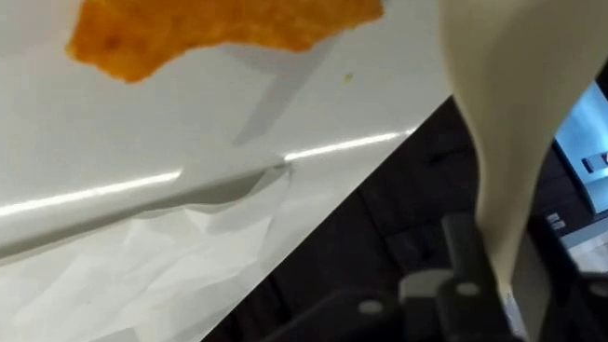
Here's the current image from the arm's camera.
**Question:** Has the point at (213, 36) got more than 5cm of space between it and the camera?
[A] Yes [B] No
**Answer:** [A]

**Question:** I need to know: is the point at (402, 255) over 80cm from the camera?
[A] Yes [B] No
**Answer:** [A]

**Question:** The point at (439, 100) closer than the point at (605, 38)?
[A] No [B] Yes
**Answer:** [A]

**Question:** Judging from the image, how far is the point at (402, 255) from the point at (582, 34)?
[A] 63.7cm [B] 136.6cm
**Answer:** [B]

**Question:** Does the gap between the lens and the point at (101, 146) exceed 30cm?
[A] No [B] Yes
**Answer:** [A]

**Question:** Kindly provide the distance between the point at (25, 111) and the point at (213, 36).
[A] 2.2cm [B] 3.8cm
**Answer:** [B]

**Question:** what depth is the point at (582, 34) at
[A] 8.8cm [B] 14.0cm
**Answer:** [B]

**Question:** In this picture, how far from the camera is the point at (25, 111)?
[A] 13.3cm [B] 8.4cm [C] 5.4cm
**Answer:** [A]

